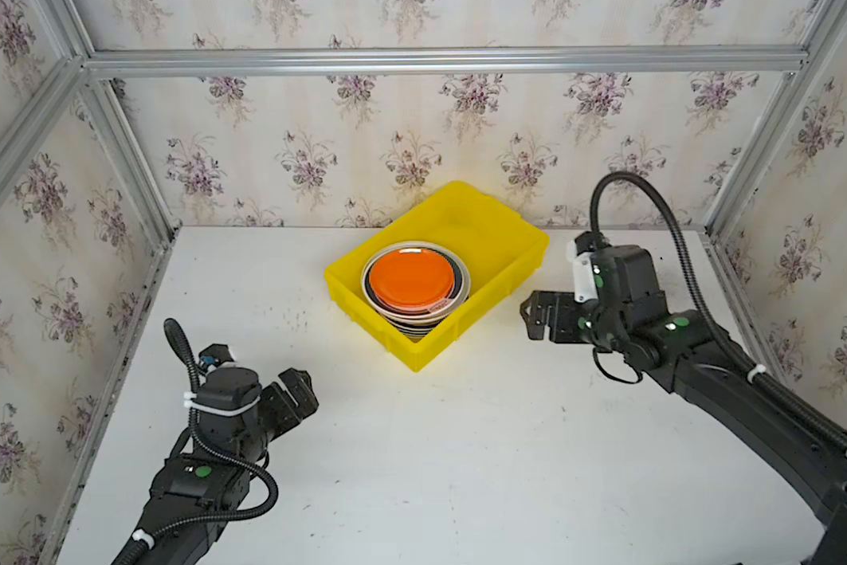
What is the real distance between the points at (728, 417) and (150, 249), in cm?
111.5
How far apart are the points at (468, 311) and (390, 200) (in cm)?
36.2
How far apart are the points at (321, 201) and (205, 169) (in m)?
0.238
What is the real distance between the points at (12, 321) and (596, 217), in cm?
81.0
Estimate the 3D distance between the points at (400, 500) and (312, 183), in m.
0.664
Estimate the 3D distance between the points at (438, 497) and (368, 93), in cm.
71.9
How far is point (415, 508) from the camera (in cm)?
86.2
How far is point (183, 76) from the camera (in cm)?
106.5
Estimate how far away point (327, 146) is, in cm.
116.0
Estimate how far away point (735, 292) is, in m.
1.189
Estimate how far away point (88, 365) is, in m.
0.993
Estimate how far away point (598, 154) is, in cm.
117.8
